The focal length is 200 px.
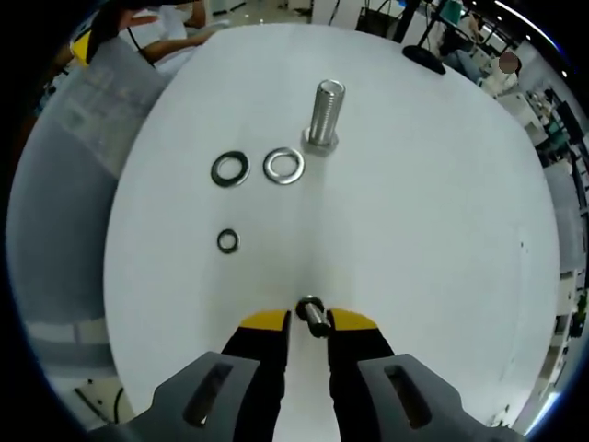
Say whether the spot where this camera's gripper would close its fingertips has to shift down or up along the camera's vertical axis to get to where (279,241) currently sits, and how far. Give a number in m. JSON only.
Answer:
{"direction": "up", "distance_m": 0.049}

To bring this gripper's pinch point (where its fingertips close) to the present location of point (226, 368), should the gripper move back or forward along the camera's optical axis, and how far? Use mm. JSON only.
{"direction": "back", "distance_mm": 75}

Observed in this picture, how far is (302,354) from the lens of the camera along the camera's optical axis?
0.123 m

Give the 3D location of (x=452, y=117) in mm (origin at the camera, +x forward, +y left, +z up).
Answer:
(202, -237, 169)

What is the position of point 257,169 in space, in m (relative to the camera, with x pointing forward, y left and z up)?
(0.155, 0.037, 0.046)

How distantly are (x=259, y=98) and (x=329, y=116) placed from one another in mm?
105

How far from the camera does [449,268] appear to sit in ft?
0.478

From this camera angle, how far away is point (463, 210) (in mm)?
162

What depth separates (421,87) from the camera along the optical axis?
213 millimetres

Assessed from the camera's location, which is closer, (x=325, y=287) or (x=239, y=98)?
(x=325, y=287)

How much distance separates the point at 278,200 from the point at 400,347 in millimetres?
163

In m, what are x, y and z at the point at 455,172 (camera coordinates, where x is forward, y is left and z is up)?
(0.173, -0.183, 0.062)

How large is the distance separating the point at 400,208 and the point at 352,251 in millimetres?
60

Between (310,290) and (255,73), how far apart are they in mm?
258

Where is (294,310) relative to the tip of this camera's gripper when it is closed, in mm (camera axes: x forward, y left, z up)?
(6, 9, 0)

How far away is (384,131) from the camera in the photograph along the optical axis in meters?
0.176

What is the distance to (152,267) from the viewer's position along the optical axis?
130 millimetres

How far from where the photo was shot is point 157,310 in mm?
121

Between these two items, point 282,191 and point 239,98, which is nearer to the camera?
point 282,191

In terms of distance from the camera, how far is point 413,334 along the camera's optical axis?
0.130 meters

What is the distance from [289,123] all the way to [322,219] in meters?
0.099

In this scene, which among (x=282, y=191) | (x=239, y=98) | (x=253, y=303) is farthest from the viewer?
(x=239, y=98)

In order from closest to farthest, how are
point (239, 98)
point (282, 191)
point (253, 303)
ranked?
1. point (253, 303)
2. point (282, 191)
3. point (239, 98)

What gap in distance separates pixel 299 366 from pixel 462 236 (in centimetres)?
19.9

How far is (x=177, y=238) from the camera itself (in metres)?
0.138

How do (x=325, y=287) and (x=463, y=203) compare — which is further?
(x=463, y=203)

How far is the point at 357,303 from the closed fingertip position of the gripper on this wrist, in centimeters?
3.9
